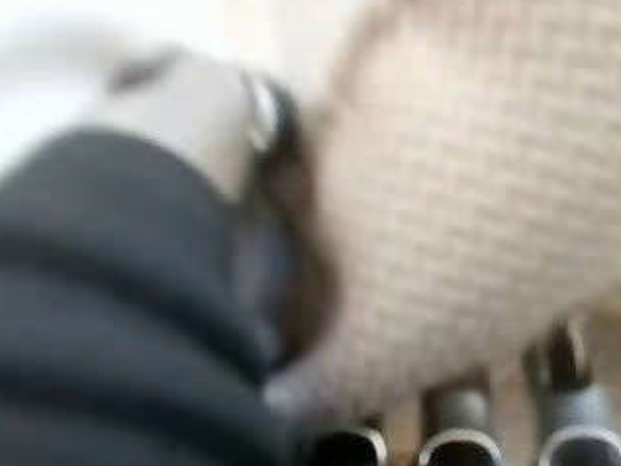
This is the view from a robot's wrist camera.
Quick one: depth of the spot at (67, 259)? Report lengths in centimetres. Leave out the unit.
6.6
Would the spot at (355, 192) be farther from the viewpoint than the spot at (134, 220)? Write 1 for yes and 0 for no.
1
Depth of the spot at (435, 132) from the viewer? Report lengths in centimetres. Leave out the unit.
8.6
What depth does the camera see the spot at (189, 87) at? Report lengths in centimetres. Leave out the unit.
9.2
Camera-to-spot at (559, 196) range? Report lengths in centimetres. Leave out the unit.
8.0
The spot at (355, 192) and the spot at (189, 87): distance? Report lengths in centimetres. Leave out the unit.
2.8
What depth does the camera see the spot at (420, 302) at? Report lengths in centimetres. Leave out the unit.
8.9
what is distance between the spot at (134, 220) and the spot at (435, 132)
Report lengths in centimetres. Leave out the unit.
4.2
